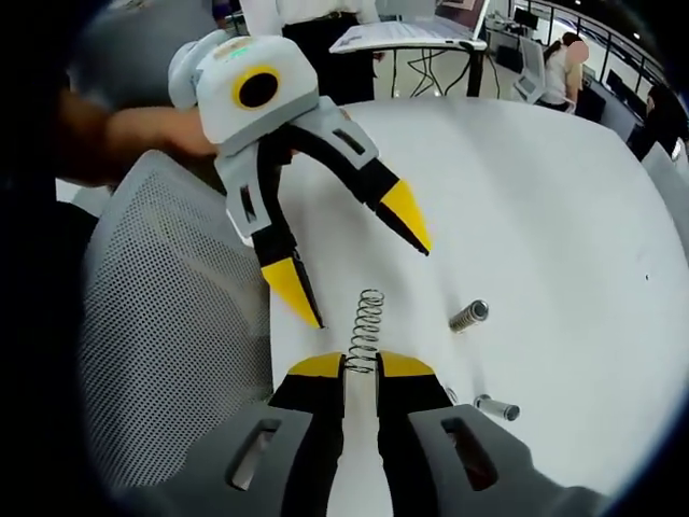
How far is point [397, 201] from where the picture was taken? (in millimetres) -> The camera is 136mm from point [397, 201].
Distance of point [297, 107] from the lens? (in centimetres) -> Maybe 12.2cm.
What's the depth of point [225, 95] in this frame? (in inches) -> Point [225, 95] sits about 3.1in away.
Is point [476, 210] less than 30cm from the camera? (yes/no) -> yes
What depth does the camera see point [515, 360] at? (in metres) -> It's 0.153m away.
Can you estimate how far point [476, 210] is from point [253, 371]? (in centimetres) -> About 29.9cm.
